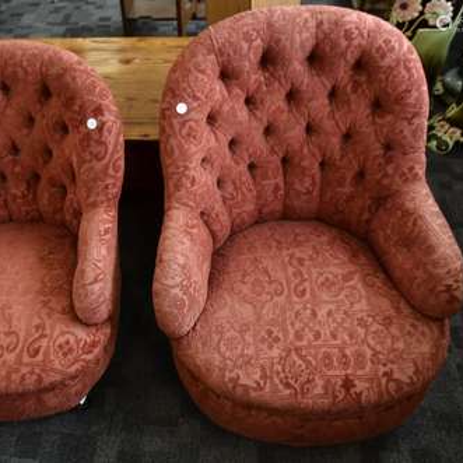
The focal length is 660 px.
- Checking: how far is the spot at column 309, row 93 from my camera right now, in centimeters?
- 135.9 cm.
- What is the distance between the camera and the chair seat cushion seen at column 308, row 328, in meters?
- 1.285 m.
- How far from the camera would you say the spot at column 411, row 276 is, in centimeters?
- 128.2 cm.
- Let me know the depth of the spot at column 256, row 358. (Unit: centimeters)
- 125.2 cm.
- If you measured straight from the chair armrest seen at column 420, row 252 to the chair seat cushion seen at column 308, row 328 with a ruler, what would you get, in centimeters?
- 26.1 cm.
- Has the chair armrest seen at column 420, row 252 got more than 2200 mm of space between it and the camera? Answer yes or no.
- No.
